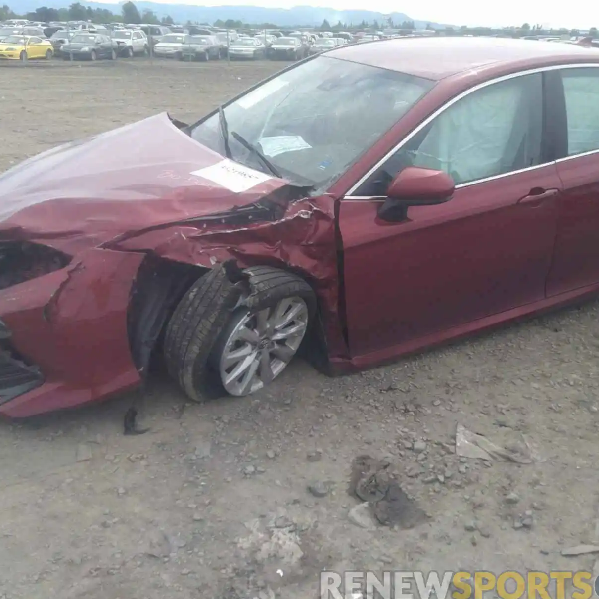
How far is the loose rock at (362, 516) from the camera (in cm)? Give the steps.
Edges: (347, 516), (373, 516)
True size ~ 10.5 cm
Size in pixels = 373 - 347 = 26 px
Focal length ~ 710 px
Depth = focal length * true size / size in pixels = 710 * 10.5 / 26 = 286.7 cm
